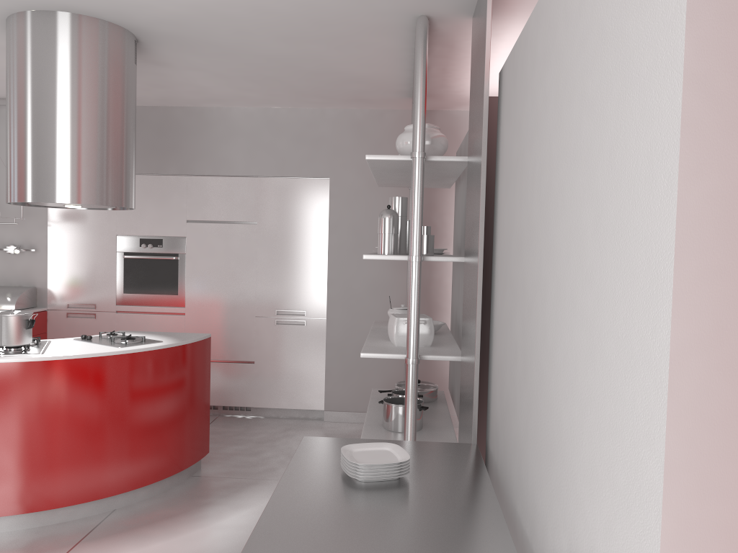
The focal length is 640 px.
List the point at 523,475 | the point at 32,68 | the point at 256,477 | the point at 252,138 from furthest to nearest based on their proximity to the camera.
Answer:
the point at 252,138 → the point at 256,477 → the point at 32,68 → the point at 523,475

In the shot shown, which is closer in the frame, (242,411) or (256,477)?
(256,477)

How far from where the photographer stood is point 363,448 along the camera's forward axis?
7.57 feet

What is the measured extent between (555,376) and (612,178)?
562 millimetres

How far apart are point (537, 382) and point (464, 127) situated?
3800 millimetres

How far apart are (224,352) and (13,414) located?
2304 mm

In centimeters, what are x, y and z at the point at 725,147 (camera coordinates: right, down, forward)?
(48, -17, 86)

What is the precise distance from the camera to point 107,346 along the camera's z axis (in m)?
3.55

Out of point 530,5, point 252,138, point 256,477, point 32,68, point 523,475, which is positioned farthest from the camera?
point 252,138

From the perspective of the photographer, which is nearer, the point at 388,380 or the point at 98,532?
the point at 98,532

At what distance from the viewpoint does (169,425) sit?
373 centimetres

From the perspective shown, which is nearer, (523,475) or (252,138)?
(523,475)

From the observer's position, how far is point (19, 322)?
10.7 ft

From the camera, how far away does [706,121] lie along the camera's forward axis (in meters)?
0.86

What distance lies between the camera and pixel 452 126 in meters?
5.20

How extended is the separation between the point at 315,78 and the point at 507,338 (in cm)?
274

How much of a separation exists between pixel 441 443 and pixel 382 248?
48.4 inches

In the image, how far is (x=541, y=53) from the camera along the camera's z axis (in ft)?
5.86

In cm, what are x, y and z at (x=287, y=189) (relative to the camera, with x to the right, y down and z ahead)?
(-67, -73, 530)

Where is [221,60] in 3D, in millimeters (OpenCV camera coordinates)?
(-913, -1337, 3959)

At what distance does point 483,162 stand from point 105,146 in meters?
1.99

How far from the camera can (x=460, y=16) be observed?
10.2 feet

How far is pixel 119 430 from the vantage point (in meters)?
3.45
